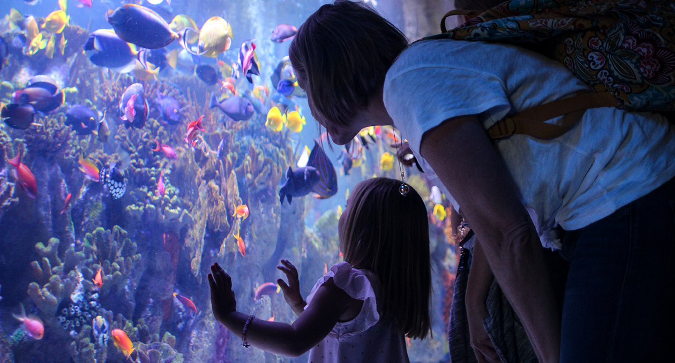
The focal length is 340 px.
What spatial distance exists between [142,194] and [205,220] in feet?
3.59

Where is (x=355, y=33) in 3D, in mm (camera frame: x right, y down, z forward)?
(54, -445, 1032)

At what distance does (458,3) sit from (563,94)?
0.77 metres

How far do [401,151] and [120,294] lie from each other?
5310 mm

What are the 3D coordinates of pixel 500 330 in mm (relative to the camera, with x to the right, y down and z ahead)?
(595, 544, 1251)

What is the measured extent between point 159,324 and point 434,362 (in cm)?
455

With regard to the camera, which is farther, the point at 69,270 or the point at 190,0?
the point at 190,0

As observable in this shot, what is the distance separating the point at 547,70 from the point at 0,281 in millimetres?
6390

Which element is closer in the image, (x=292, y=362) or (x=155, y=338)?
(x=155, y=338)

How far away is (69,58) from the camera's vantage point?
7.67 m

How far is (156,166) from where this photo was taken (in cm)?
613

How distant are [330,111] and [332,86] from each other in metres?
0.08

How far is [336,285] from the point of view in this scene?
1.53 metres

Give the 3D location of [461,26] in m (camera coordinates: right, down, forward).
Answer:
(0.30, -0.37, 0.82)

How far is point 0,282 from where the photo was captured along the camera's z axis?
178 inches

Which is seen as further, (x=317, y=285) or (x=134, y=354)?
(x=134, y=354)

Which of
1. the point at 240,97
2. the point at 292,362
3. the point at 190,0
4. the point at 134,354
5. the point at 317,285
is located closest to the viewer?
the point at 317,285

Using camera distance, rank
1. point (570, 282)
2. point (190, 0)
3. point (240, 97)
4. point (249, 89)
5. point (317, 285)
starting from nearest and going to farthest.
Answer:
point (570, 282), point (317, 285), point (240, 97), point (249, 89), point (190, 0)

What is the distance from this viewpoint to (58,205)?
202 inches

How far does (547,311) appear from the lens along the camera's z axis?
2.30 ft

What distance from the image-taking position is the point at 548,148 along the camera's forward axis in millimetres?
718

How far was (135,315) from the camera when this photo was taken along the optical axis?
5172 millimetres

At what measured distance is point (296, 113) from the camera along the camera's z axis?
6.46m
